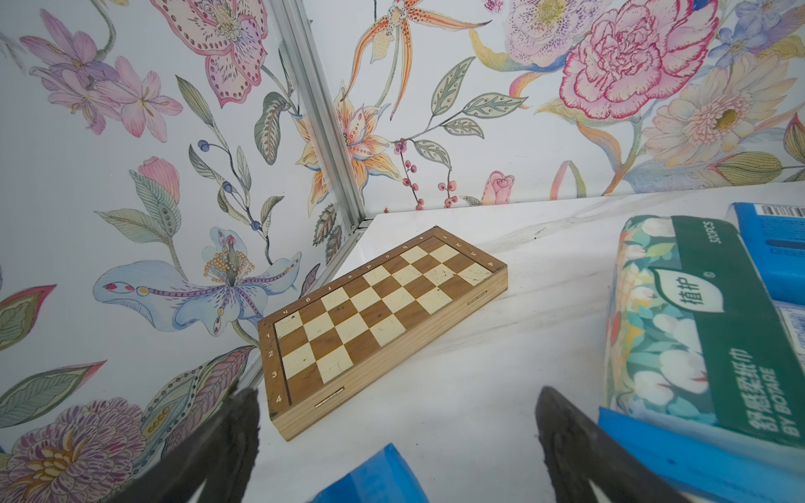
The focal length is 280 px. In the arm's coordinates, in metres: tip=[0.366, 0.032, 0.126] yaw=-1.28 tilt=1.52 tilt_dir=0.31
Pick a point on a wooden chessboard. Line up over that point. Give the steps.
Wooden chessboard: pixel (382, 313)
Going straight down, the gripper lands: below the image
Error right in the image: about -0.035 m
Error up in the image: about 0.142 m
Image right, in the arm's axes = (cos(yaw), sin(yaw)) = (cos(-1.28), sin(-1.28)) = (0.287, -0.958)
Image up, in the arm's axes = (-sin(yaw), cos(yaw)) = (0.958, 0.287)
Move = error right * image right + error up * image up = -0.035 * (0.287, -0.958) + 0.142 * (0.958, 0.287) = (0.126, 0.074) m
Target = tip + move = (0.366, 0.032) + (0.126, 0.074) = (0.492, 0.106) m
Distance to move = sqrt(0.126^2 + 0.074^2) = 0.146 m
Lined up before the move (within 0.02 m)? 0.146 >= 0.02, so no
